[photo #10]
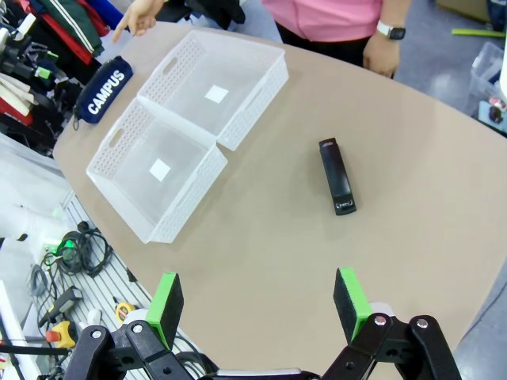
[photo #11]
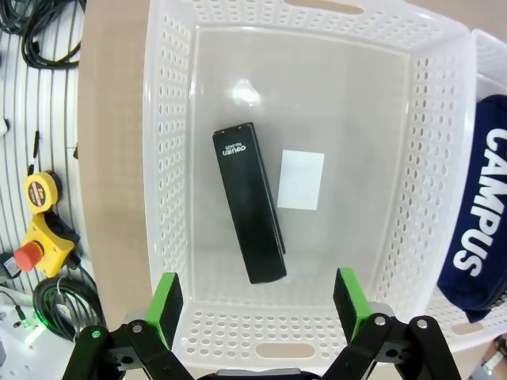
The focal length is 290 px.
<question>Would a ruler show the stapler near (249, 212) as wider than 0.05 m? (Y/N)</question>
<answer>N</answer>
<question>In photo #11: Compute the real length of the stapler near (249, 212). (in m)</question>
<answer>Approx. 0.116 m</answer>
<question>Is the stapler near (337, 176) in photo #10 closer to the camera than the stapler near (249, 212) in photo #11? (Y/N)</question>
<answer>N</answer>
